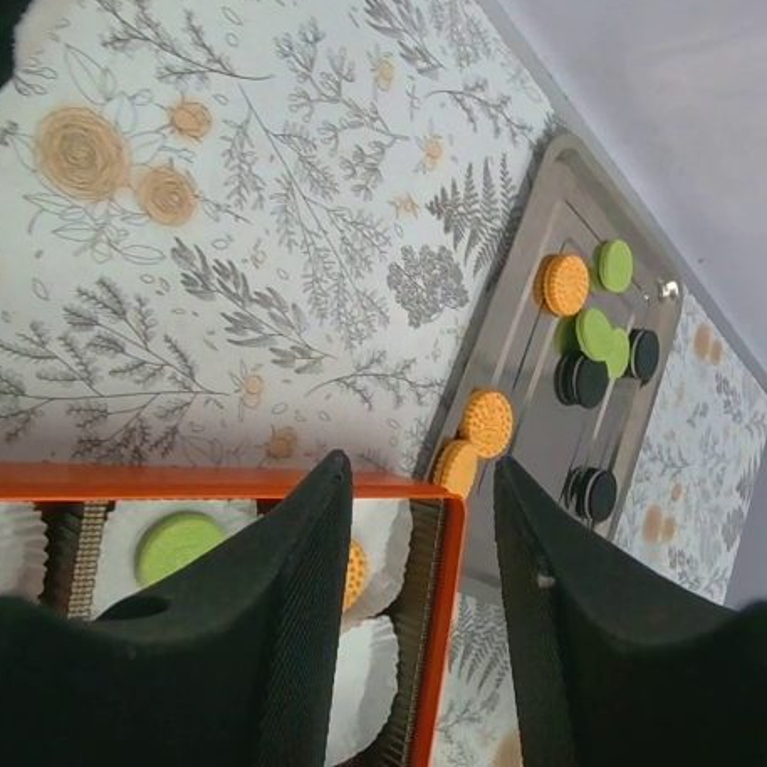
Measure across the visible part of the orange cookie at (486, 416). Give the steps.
True size ≈ 4.7 cm
Edges: (486, 390), (486, 457)
Apparent size = 457 - 390 = 67 px
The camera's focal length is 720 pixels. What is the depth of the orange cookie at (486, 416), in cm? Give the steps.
Depth = focal length · true size / apparent size = 720 · 4.7 / 67 = 50.5 cm
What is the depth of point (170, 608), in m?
0.071
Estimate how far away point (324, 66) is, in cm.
39.8
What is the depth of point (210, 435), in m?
0.367
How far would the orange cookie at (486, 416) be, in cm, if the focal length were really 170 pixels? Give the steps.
Depth = focal length · true size / apparent size = 170 · 4.7 / 67 = 11.9 cm
